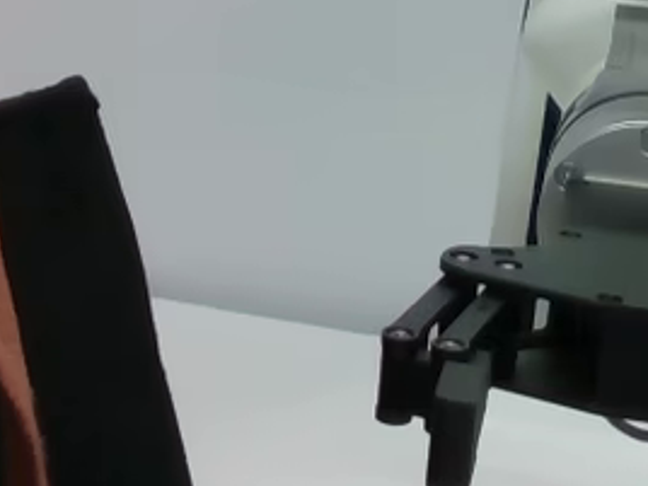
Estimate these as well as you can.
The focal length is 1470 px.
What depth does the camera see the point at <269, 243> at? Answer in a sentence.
In this image, the depth of the point at <269, 243> is roughly 86.6 cm.
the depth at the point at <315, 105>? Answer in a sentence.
The range from the camera to the point at <315, 105> is 84.4 cm.
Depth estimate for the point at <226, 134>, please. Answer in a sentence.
The camera is separated from the point at <226, 134> by 85.4 cm.
